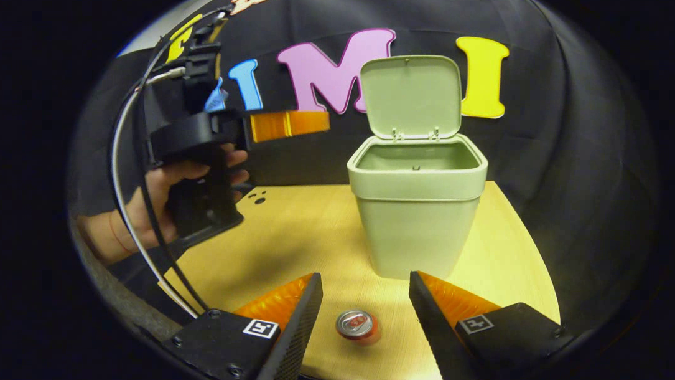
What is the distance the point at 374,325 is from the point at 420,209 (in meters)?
0.191

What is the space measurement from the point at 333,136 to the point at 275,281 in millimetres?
514

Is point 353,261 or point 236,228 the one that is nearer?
point 353,261

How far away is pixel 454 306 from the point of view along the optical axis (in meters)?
0.078

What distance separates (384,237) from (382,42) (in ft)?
1.746

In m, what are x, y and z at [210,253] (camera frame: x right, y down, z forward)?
(-0.451, 0.245, 0.557)

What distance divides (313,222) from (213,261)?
1.249 ft

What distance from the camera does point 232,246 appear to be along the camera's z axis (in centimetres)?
58.3

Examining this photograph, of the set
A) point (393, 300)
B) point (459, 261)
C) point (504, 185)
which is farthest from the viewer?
point (504, 185)

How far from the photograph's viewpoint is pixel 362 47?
398mm

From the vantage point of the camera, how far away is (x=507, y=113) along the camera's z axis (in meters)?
0.387

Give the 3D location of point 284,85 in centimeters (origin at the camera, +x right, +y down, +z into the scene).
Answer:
(-17.6, -36.8, 52.8)

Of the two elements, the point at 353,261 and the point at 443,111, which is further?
the point at 353,261

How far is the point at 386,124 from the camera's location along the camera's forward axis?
1.263 ft

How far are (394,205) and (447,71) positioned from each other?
0.295m

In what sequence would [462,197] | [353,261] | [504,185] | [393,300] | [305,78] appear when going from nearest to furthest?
1. [462,197]
2. [393,300]
3. [353,261]
4. [305,78]
5. [504,185]

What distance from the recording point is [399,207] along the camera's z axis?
0.261m

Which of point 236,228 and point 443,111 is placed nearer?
point 443,111

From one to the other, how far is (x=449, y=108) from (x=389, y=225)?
0.900 feet

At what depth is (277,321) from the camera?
0.256ft

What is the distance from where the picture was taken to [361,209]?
30.2cm

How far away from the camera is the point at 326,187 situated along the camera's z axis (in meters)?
0.834

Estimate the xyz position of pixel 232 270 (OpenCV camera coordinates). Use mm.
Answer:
(-314, 258, 477)
